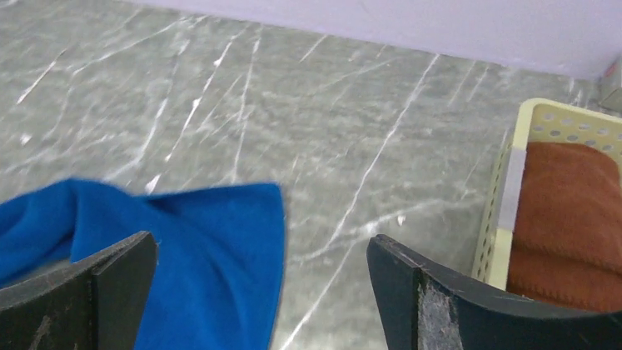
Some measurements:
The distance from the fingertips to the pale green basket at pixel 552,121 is 32.6 cm.
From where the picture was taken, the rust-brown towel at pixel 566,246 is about 27.1 cm away.
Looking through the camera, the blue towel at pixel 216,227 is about 35.5 cm away.
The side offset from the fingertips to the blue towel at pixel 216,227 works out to 5.3 cm to the left.
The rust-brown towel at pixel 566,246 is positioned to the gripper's right.
